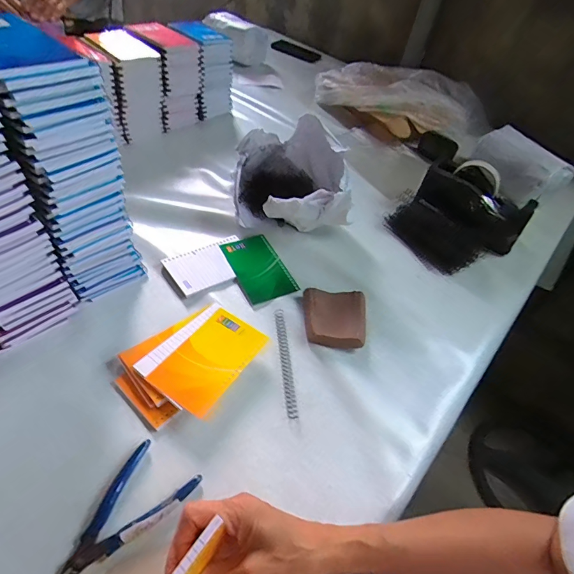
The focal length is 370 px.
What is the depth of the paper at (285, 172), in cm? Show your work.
Edge pixels: (305, 113), (305, 232)
Physical size ≈ 20.0 cm
Apparent size = 232 − 113 = 119 px
Depth = focal length × physical size ÷ apparent size = 370 × 20.0 ÷ 119 = 62.2 cm
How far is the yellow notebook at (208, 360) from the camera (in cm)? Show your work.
Edge pixels: (234, 316), (166, 397)
Physical size ≈ 12.6 cm
Apparent size = √((234 − 166)² + (397 − 316)²) = 106 px
Depth = focal length × physical size ÷ apparent size = 370 × 12.6 ÷ 106 = 44.0 cm
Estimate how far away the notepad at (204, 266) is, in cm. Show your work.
Edge pixels: (161, 265), (239, 238)
Physical size ≈ 12.3 cm
Apparent size = √((239 − 161)² + (265 − 238)²) = 83 px
Depth = focal length × physical size ÷ apparent size = 370 × 12.3 ÷ 83 = 54.8 cm
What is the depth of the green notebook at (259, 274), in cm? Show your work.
Edge pixels: (244, 238), (275, 299)
Physical size ≈ 10.4 cm
Apparent size = √((275 − 244)² + (299 − 238)²) = 68 px
Depth = focal length × physical size ÷ apparent size = 370 × 10.4 ÷ 68 = 56.6 cm
